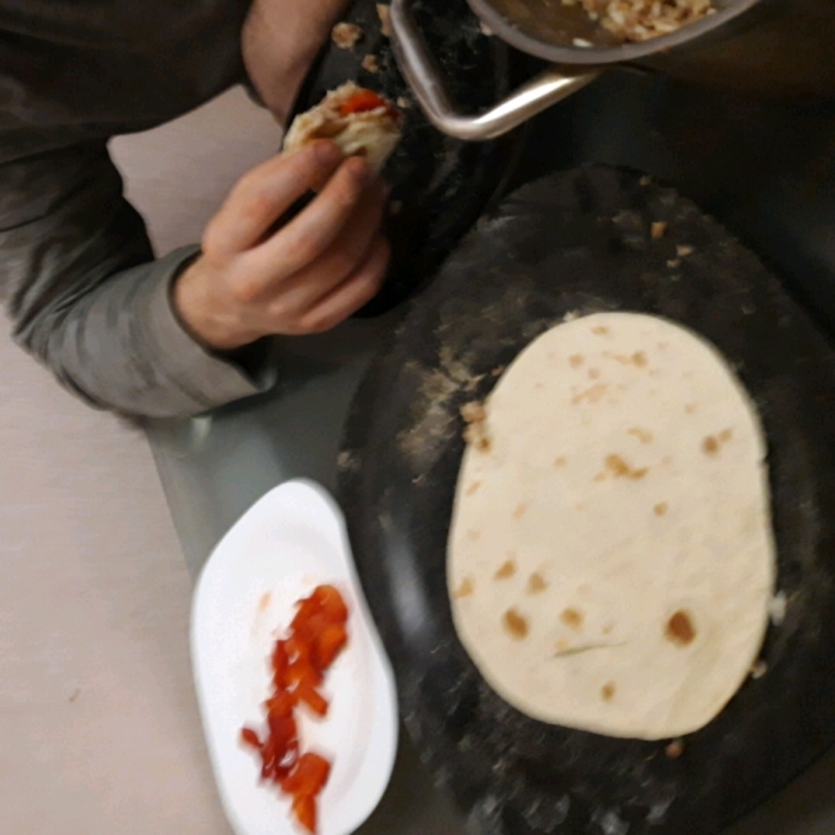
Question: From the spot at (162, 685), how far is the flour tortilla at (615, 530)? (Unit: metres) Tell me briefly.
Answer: ~0.378 m

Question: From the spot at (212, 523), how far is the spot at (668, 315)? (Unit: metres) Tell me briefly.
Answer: ~0.381 m

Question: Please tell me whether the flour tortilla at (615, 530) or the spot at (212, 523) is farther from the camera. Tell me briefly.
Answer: The spot at (212, 523) is farther.

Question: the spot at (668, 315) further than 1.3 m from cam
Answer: no

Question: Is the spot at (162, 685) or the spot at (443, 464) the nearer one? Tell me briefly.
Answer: The spot at (443, 464), by the look of it.

